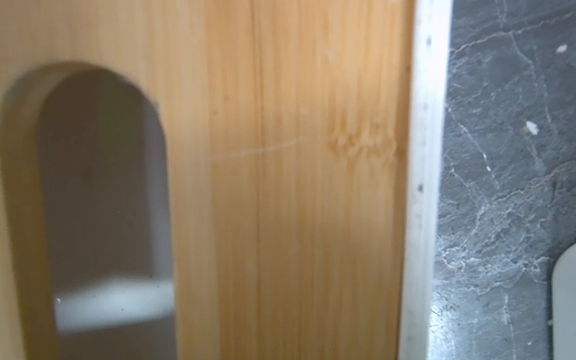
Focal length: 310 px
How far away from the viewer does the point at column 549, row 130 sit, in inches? Looking through the camera, the point at column 549, row 130 is about 4.3 in away.
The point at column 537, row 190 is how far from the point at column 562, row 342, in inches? A string stretched from the point at column 562, row 342 to the point at column 537, row 190 would measure 2.3 in.
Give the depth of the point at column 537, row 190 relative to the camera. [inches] From where the picture was taken, the point at column 537, row 190 is about 4.4 in away.
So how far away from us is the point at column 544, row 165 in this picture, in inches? Looking through the camera, the point at column 544, row 165 is about 4.3 in away.
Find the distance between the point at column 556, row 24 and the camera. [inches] The distance from the camera to the point at column 556, row 24 is 4.0 in.
